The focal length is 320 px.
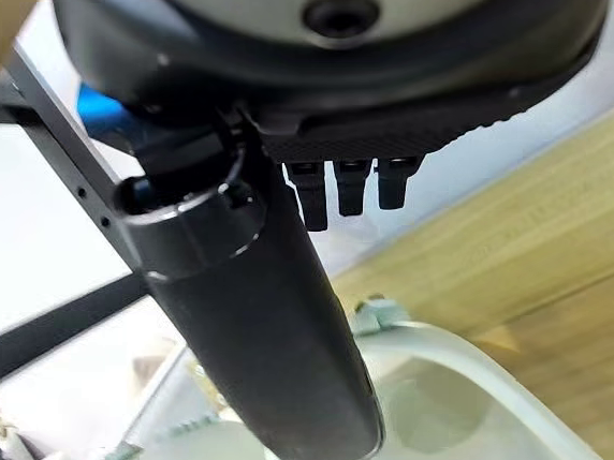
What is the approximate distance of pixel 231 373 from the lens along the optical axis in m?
0.079

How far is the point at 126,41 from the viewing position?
45mm

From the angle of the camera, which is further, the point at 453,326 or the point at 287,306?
the point at 453,326

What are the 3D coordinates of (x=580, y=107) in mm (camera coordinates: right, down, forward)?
(155, -69, 183)

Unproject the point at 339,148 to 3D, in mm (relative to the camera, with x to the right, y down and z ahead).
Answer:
(7, -18, 70)

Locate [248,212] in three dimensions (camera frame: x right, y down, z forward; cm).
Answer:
(-1.1, -0.3, 6.0)

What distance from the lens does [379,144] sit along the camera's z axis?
0.232 ft

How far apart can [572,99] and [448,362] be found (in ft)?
0.543

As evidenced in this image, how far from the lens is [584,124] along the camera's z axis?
7.21 inches

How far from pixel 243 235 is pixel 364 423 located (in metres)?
0.089

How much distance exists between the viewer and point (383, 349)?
5.66 inches

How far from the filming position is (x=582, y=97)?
7.15 inches

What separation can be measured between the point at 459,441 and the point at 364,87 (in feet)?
0.695

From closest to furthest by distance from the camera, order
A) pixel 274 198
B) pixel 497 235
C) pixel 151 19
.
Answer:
1. pixel 151 19
2. pixel 274 198
3. pixel 497 235

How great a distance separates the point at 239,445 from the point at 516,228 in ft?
0.632

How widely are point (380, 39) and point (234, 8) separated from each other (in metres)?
0.020

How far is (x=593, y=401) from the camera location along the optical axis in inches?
6.21

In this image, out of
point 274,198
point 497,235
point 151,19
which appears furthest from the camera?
point 497,235

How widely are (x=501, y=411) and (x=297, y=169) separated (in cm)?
17.3

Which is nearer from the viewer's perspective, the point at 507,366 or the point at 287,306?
the point at 287,306

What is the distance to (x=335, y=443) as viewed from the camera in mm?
109

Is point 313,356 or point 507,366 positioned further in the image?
point 507,366

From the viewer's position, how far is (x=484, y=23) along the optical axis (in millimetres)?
43
